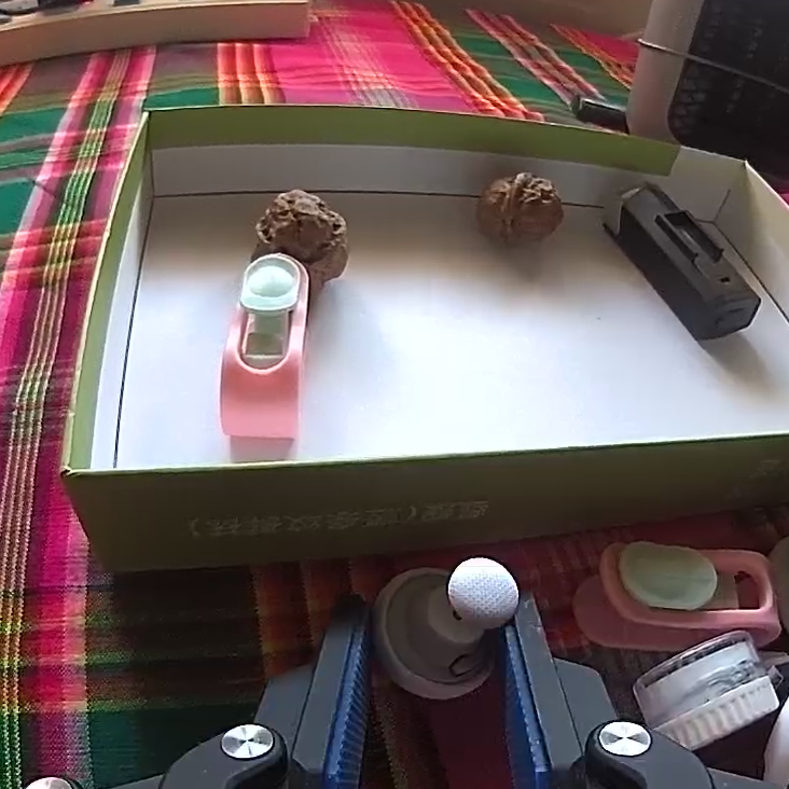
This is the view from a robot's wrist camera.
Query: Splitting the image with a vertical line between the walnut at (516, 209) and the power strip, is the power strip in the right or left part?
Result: Left
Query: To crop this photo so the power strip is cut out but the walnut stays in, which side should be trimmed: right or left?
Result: Left
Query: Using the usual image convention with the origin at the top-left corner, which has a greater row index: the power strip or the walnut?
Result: The walnut
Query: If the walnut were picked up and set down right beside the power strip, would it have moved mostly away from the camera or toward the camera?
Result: Away from the camera
